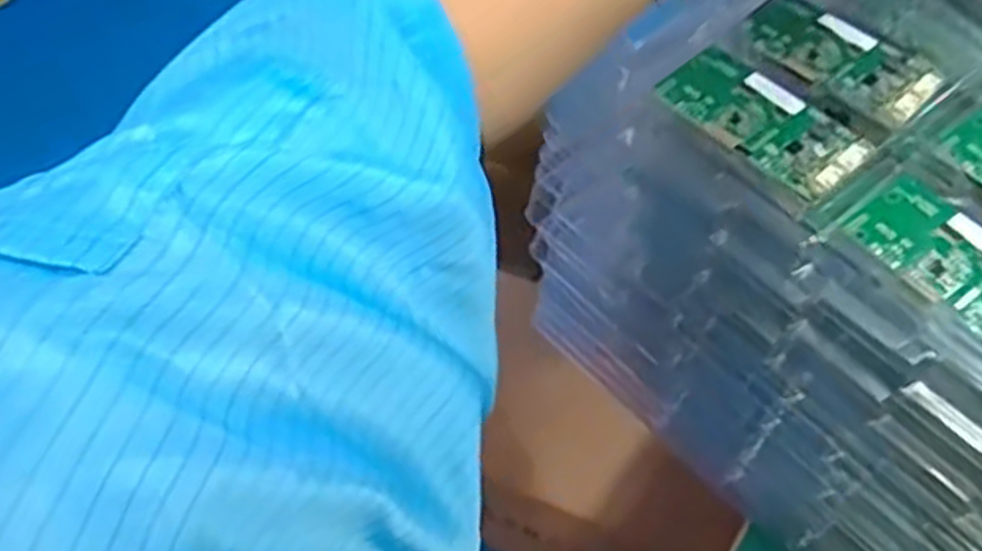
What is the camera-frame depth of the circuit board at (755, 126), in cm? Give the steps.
Edges: (683, 65), (849, 182)
True span across the view ≈ 9.3 cm
Apparent span = √((849 - 683)² + (182 - 65)²) = 203 px
Focal length ≈ 880 px
Distance = focal length · true span / apparent span = 880 · 9.3 / 203 = 40.3 cm
